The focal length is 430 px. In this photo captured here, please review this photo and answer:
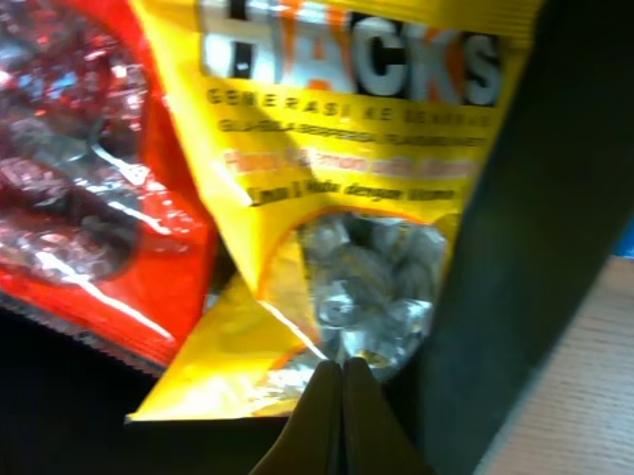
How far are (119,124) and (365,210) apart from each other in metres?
0.066

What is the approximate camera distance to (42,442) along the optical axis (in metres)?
0.146

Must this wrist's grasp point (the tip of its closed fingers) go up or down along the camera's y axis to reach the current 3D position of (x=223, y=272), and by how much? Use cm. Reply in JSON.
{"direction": "up", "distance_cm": 2.4}

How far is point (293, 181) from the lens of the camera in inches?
4.35

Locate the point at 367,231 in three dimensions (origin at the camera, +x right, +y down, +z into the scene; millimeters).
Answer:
(15, -2, 124)

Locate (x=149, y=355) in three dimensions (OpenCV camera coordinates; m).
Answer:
(-0.052, 0.037, 0.137)

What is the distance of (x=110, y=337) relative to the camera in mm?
137

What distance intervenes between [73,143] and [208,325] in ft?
0.195

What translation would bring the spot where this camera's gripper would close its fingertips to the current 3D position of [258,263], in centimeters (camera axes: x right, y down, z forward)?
(-1.9, -2.8, 1.4)

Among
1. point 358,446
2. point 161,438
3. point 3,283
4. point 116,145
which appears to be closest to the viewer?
point 358,446

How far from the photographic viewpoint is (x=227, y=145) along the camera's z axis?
102 millimetres

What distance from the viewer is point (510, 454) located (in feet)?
0.713

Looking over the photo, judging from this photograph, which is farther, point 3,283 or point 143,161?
point 3,283

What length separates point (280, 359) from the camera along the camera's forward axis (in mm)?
116

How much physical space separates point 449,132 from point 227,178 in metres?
0.062

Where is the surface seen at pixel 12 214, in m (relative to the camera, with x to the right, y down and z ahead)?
(-0.083, -0.006, 0.120)

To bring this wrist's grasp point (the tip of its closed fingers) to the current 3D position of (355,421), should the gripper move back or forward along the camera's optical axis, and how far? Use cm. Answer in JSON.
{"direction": "back", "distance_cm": 2.9}

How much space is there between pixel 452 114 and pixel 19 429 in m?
0.170

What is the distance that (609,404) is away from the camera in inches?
7.95

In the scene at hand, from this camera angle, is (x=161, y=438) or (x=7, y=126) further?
(x=161, y=438)

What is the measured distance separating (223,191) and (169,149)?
19 millimetres

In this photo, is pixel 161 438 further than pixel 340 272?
Yes

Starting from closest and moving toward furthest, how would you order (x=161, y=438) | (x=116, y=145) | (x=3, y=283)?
1. (x=116, y=145)
2. (x=3, y=283)
3. (x=161, y=438)

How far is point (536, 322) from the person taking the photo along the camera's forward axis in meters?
0.097

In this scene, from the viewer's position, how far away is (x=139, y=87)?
0.103 m

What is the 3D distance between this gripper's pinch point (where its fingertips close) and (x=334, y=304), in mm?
29

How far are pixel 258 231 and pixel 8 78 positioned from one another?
0.071 meters
